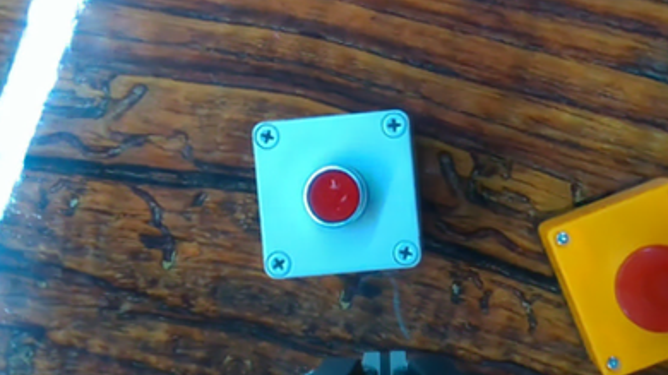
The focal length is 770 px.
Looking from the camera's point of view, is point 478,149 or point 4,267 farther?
point 4,267

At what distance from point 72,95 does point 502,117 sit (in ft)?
0.812

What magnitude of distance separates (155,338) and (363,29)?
8.43 inches

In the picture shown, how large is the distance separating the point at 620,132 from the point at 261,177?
20.6cm

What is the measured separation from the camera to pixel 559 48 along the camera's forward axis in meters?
0.426

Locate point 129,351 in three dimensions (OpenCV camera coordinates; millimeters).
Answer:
(-117, 94, 464)

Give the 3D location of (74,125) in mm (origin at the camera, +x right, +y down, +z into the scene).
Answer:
(-149, -36, 461)

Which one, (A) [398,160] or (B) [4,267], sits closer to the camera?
(A) [398,160]

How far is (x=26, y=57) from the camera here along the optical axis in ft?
1.515

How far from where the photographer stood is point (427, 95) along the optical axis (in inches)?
17.16

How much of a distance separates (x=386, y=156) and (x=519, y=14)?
13.7 centimetres

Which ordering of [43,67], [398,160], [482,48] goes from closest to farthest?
[398,160]
[482,48]
[43,67]

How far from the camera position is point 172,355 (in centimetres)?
46.1

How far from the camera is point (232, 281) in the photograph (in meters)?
0.454

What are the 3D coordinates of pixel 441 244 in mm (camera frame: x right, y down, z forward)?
(61, 32, 439)

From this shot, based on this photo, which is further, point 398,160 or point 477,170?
point 477,170

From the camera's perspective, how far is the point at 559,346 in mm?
434

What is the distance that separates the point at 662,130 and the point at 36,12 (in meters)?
0.363

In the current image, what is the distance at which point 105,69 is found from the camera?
1.499 feet

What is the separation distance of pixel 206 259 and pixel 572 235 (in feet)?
0.684

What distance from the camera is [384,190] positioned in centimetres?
35.7

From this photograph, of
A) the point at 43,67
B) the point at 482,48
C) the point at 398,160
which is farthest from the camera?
the point at 43,67

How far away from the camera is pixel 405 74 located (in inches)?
17.20
